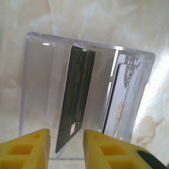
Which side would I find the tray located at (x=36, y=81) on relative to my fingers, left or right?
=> Left.
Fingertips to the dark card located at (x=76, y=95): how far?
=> 37 millimetres.
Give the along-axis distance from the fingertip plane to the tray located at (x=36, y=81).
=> 80 millimetres.
